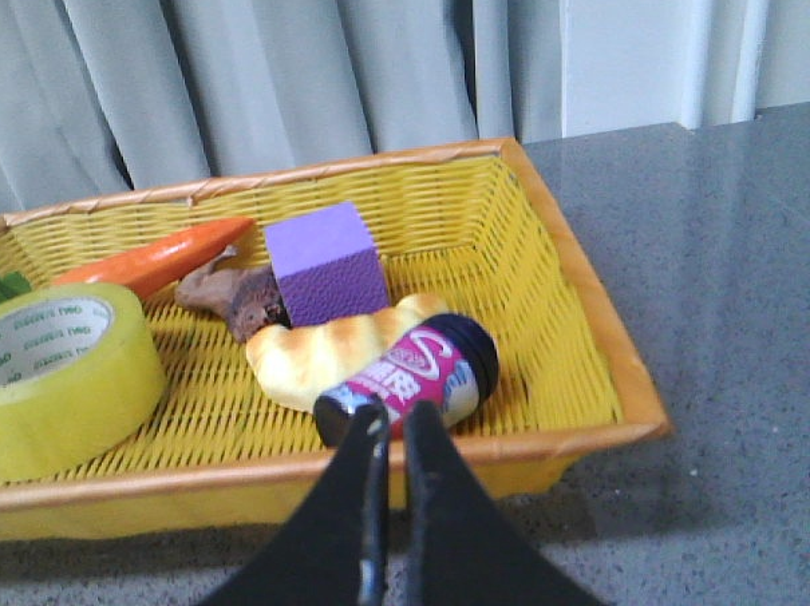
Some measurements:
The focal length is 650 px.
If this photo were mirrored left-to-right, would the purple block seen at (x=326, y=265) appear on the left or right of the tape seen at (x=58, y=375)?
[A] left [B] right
A
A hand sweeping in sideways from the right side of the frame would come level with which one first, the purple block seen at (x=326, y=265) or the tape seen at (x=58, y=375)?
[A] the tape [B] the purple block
B
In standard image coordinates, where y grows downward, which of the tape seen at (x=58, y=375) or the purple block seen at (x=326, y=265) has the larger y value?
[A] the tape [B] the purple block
A
